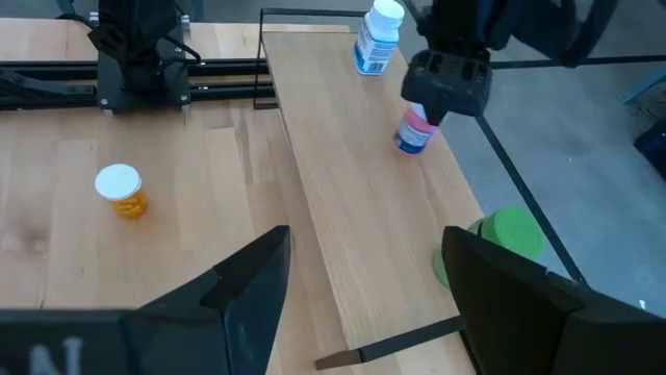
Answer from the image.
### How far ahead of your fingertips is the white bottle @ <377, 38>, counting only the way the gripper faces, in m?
0.346 meters

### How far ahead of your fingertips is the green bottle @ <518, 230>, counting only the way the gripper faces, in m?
0.131 meters

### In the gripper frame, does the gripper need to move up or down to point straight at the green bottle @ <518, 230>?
Down

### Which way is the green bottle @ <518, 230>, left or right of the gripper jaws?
Right

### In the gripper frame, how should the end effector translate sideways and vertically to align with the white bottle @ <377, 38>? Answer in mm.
Right by 44 millimeters and up by 79 millimeters

